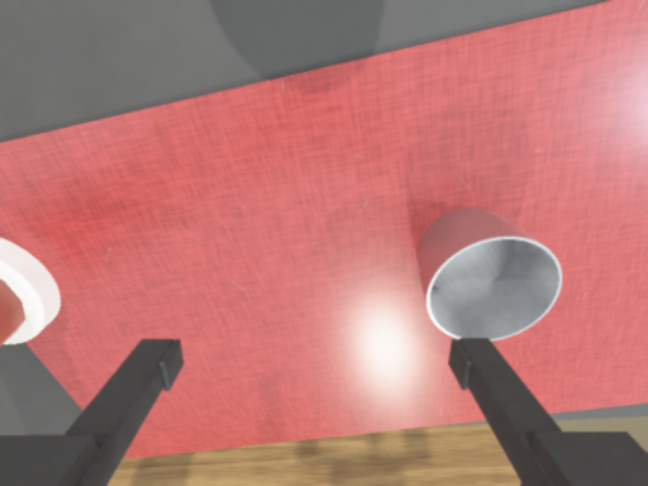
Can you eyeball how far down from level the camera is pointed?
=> 61 deg
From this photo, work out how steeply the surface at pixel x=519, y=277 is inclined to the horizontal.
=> 84 deg
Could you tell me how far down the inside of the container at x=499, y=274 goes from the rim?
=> 44 millimetres
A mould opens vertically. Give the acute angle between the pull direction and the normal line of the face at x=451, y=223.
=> 83 deg
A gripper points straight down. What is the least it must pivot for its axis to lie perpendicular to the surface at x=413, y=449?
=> 90 deg
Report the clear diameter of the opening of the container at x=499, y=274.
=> 71 millimetres
